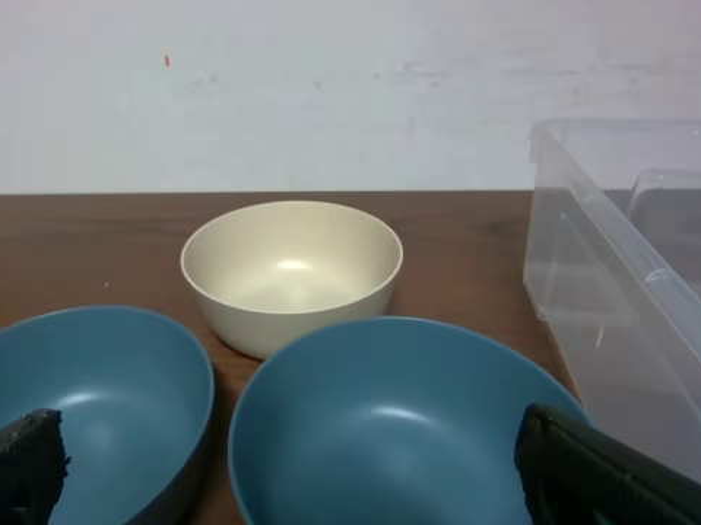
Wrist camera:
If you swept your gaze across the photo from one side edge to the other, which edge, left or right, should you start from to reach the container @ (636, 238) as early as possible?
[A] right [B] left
A
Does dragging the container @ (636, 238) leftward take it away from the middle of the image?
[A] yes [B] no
B
